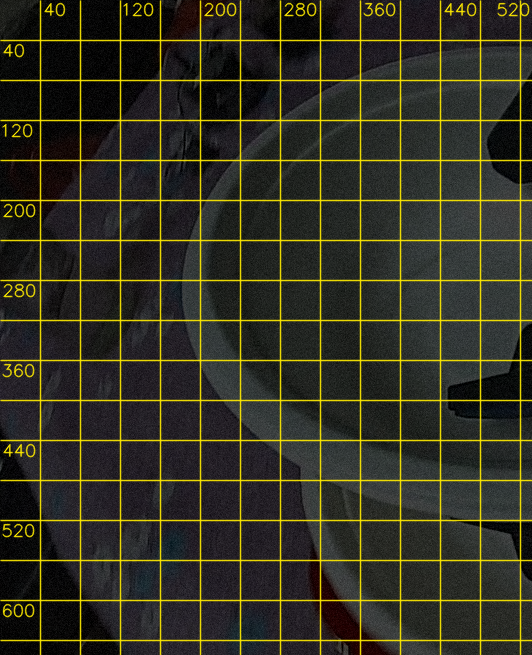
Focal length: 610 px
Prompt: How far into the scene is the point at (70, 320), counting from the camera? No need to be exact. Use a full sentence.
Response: The distance from the camera to the point at (70, 320) is 46 cm.

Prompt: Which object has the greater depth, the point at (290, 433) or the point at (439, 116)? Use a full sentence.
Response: Between the point at (290, 433) and the point at (439, 116), the greater distance from the camera belongs to the point at (439, 116).

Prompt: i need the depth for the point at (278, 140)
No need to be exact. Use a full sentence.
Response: The point at (278, 140) appears at a camera distance of 16 cm.

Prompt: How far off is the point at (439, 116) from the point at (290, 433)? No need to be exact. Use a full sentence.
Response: Measured point to point, the point at (290, 433) and the point at (439, 116) are 11 cm apart.

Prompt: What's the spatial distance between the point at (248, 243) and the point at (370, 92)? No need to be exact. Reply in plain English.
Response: Straight-line distance, the point at (248, 243) to the point at (370, 92): 6 cm.

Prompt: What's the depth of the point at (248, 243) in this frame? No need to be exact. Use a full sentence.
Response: The range from the camera to the point at (248, 243) is 15 cm.

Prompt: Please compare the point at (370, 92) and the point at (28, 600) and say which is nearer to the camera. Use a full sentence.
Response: Of the point at (370, 92) and the point at (28, 600), the one in front from the camera's view is the point at (370, 92).

